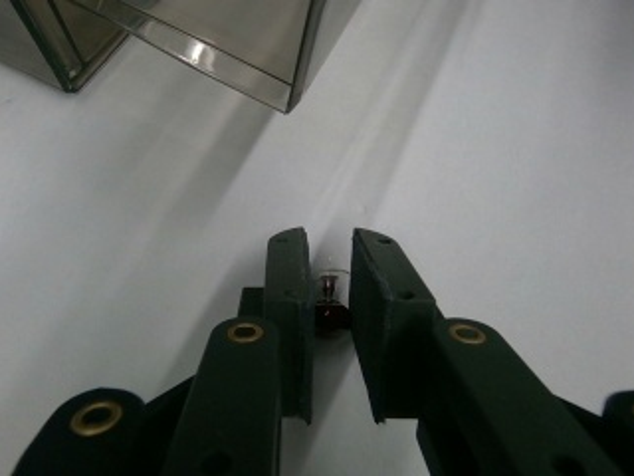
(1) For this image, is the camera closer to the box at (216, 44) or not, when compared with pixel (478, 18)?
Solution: yes
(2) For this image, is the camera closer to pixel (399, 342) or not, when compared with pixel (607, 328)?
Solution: yes
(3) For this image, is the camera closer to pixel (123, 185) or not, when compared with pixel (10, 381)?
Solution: no
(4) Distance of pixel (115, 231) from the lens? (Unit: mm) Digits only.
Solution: 113
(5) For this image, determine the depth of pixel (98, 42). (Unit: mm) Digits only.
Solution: 124
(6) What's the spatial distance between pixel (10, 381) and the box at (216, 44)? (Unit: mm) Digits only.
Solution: 91
